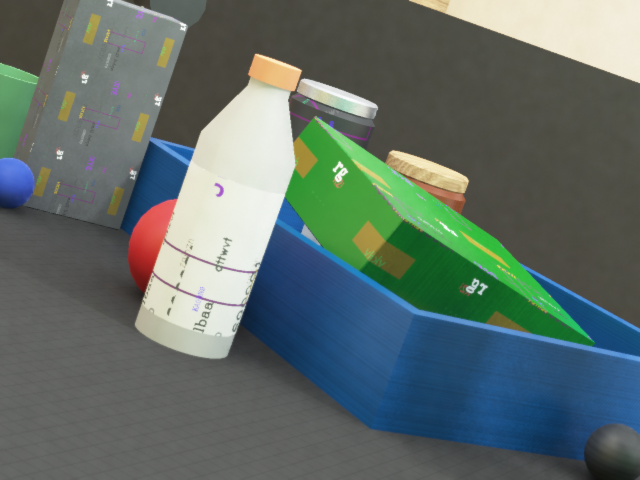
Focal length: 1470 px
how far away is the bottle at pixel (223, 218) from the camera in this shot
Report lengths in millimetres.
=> Close to 882 mm.
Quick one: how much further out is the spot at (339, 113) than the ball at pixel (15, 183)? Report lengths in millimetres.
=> Approximately 316 mm.
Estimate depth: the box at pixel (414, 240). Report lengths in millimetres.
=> I'd estimate 979 mm.
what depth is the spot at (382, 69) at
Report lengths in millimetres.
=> I'd estimate 1805 mm.
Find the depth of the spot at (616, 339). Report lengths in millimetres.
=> I'd estimate 1120 mm.
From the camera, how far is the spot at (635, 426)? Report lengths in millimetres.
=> Close to 1000 mm.
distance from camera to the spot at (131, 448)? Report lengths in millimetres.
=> Looks like 704 mm.
